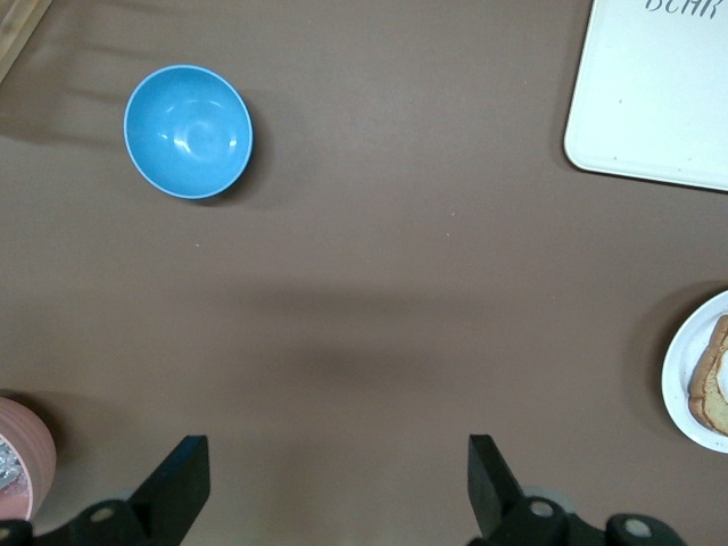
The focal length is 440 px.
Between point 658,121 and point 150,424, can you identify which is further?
point 150,424

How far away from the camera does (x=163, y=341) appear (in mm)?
552

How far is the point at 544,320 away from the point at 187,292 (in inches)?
17.45

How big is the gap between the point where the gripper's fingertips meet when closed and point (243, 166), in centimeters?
37.7

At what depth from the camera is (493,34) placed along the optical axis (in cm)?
48.7

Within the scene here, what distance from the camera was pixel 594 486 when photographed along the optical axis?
0.59 metres

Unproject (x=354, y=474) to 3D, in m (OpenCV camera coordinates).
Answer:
(-0.018, 0.263, 0.586)

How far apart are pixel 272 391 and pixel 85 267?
27.5 centimetres

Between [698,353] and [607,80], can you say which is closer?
[607,80]

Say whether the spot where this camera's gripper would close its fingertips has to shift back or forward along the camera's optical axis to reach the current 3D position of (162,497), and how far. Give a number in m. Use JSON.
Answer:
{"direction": "back", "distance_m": 0.047}

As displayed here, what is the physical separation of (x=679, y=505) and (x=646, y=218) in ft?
1.30

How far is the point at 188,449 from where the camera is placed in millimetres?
137

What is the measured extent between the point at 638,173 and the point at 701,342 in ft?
0.75

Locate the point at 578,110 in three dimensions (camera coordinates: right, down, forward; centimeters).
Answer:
(24.1, -19.1, 50.0)

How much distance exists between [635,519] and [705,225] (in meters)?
0.56

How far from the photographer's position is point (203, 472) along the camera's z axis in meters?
0.15

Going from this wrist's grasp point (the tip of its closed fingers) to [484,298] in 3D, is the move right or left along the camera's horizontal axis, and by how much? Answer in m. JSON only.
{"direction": "right", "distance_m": 0.153}

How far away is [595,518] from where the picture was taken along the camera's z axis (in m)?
0.60

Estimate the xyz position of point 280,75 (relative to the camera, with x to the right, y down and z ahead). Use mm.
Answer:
(-98, -229, 495)

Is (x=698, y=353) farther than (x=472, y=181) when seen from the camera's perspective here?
Yes

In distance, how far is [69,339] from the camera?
0.55 meters

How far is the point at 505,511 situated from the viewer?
110 mm

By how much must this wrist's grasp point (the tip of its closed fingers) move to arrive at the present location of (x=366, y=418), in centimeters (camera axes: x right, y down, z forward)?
(0.9, 11.9, 40.6)

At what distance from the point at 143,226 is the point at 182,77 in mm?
179

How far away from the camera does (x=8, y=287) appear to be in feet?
1.77
